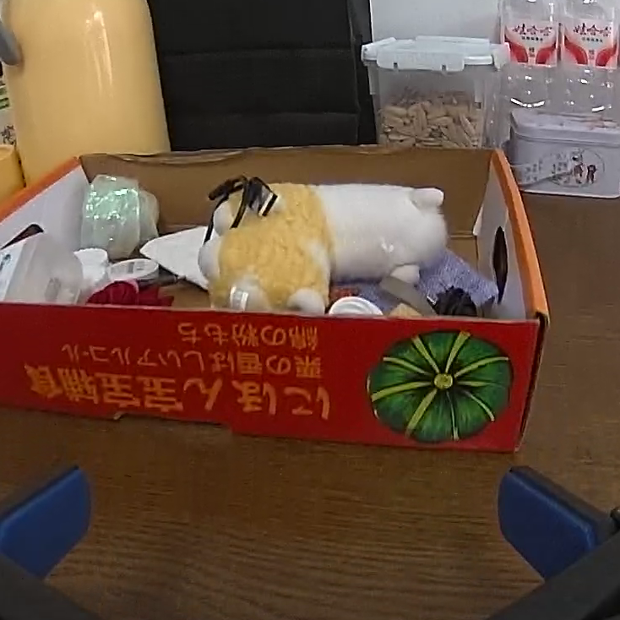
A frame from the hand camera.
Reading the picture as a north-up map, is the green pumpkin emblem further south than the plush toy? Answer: yes
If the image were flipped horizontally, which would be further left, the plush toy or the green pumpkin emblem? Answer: the green pumpkin emblem
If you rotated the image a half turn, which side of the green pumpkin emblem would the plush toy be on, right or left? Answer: right
